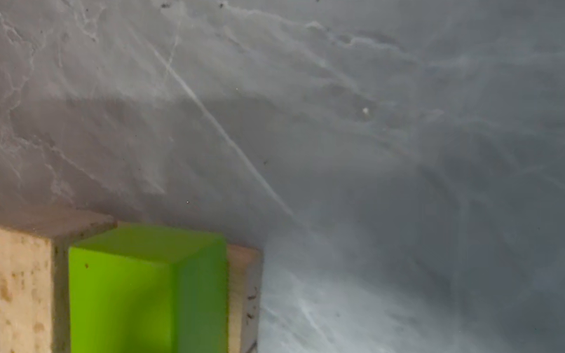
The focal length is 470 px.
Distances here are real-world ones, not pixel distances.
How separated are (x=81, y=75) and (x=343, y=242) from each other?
96mm

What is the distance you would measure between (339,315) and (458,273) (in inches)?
1.14

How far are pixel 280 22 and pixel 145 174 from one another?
0.059m

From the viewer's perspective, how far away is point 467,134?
4.79 inches

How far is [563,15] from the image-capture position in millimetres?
115

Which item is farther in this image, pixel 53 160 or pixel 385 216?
pixel 53 160

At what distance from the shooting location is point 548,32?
0.116 metres

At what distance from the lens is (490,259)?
124mm

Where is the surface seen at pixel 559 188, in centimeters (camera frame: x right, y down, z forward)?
(5.3, 0.2, 11.9)

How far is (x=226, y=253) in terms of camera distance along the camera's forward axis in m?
0.122

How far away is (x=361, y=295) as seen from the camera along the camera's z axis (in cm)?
13.2

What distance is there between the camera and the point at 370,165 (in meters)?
0.128

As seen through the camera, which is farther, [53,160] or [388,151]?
[53,160]

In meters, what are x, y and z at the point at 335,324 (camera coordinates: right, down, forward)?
(0.012, 0.036, 0.134)

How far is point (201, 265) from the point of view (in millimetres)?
108

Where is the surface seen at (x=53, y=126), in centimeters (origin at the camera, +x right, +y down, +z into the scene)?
(-8.1, -1.7, 15.4)

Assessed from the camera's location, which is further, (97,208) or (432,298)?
(97,208)

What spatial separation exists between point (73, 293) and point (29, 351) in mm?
24

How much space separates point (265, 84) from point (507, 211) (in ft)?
0.198

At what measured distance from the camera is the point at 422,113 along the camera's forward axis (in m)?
0.123

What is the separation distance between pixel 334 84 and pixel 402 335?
0.197ft
